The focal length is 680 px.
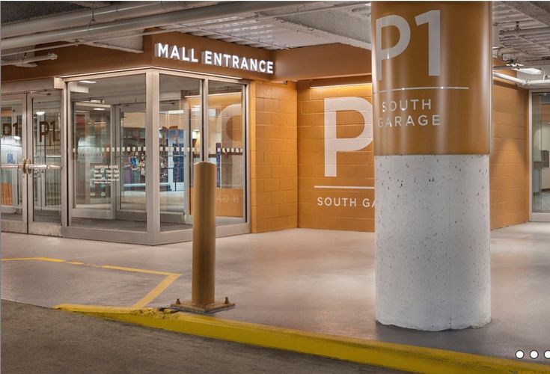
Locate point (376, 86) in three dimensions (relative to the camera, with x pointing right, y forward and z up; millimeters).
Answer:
(856, 5742, 847)

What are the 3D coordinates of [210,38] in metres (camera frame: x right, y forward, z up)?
(-1.14, 12.09, 2.63)

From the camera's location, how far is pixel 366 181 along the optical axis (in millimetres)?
13273

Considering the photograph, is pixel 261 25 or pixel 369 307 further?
pixel 261 25

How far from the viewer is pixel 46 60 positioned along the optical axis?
12.7 metres

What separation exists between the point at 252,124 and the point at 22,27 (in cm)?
511

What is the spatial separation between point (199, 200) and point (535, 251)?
250 inches

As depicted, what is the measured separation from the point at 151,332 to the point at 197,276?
679 millimetres

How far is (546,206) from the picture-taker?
16.0m

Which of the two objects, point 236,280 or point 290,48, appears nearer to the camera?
point 236,280

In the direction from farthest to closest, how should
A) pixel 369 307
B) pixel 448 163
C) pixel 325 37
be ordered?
pixel 325 37 > pixel 369 307 > pixel 448 163

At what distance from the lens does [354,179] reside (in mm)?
13422

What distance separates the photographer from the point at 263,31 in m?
11.5

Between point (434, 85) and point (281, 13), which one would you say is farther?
point (281, 13)

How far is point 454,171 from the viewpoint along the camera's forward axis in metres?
5.51

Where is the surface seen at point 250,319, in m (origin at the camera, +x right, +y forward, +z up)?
(-0.22, 6.00, -1.16)

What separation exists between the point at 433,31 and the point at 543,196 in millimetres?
11753

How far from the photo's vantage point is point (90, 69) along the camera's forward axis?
39.2ft

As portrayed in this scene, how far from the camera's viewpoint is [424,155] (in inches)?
217

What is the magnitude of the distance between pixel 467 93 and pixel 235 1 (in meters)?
3.26

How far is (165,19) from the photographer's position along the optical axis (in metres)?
8.47

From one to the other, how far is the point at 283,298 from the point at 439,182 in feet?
7.29

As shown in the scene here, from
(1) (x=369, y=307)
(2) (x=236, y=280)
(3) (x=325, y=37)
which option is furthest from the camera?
(3) (x=325, y=37)
